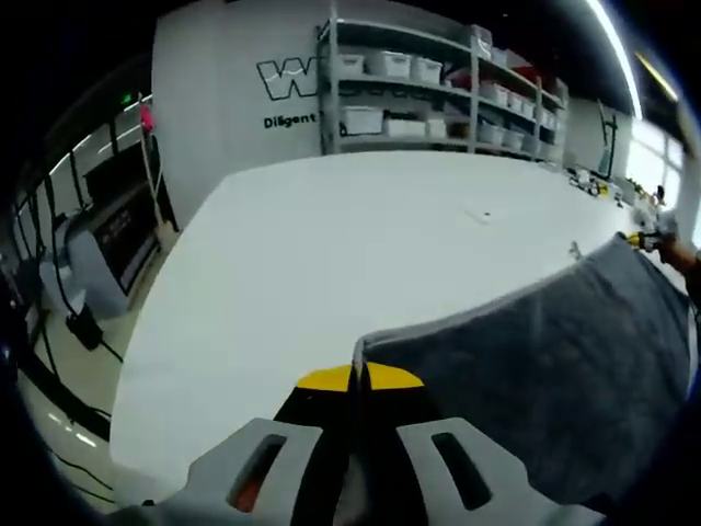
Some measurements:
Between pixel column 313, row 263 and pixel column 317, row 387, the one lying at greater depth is pixel column 313, row 263.
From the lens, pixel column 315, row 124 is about 2053 mm away.
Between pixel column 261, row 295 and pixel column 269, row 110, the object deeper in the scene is pixel column 269, row 110.
